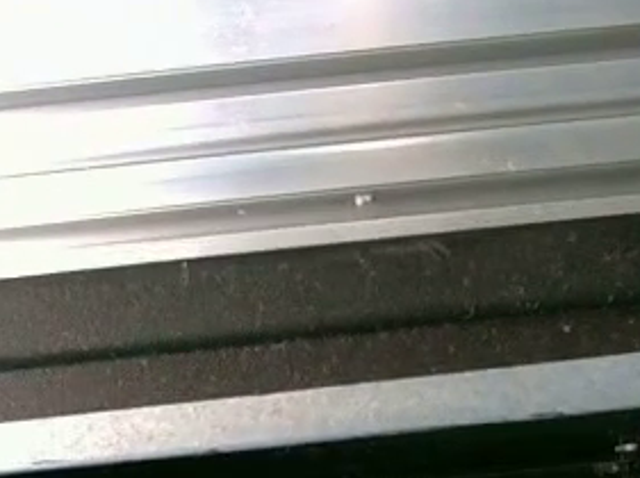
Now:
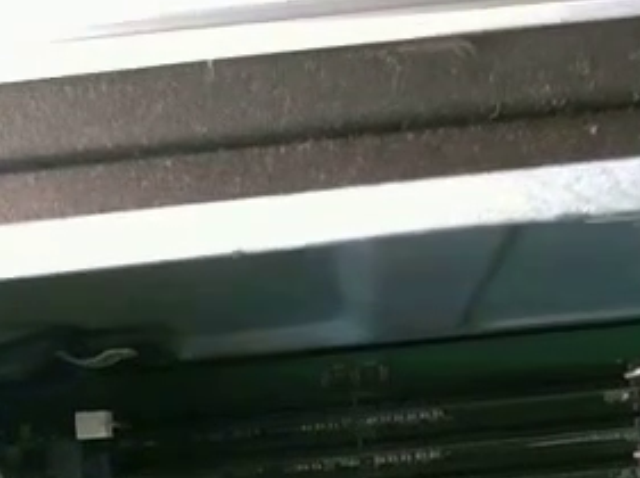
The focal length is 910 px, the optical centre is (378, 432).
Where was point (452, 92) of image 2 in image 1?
[426, 294]
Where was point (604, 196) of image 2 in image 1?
[579, 397]
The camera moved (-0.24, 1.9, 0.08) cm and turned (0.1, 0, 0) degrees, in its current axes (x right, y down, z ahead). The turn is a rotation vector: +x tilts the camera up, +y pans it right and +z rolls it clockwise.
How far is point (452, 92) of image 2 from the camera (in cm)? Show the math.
Same point in image 1: (426, 294)
Lens distortion: small
Without the rotation = (426, 294) rotated by (-0.1, 0, 0) degrees = (426, 296)
Shift in y = 296 − 92 = 204 px
Pixels from centre = 296 − 432 = -136 px
Depth = (focal length × move down − pixels from centre × move ahead) ÷ shift = (910 × 1.9 − (-136) × 0.08) ÷ 204 = (1729 − (-10.88)) ÷ 204 = 1739.88 ÷ 204 = 8.5 cm
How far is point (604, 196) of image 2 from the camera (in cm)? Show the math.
Same point in image 1: (579, 397)
Lens distortion: small
Without the rotation = (579, 397) rotated by (-0.1, 0, 0) degrees = (579, 399)
Shift in y = 399 − 196 = 203 px
Pixels from centre = 399 − 432 = -33 px
Depth = (focal length × move down − pixels from centre × move ahead) ÷ shift = (910 × 1.9 − (-33) × 0.08) ÷ 203 = (1729 − (-2.64)) ÷ 203 = 1731.64 ÷ 203 = 8.5 cm
